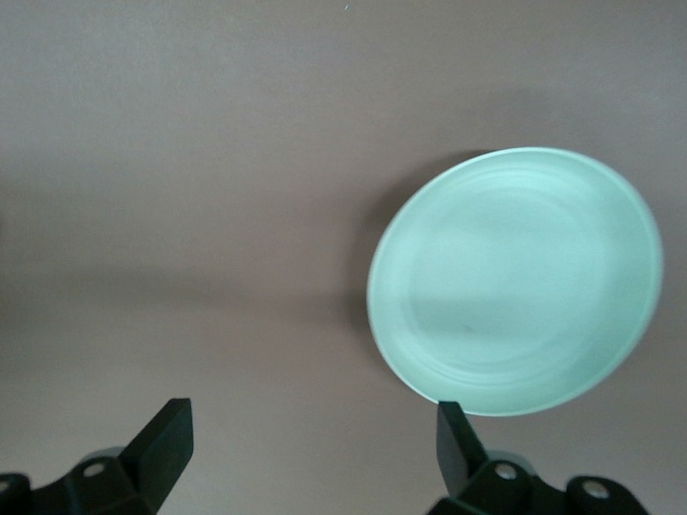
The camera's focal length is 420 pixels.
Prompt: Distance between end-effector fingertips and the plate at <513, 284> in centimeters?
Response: 23.9 centimeters

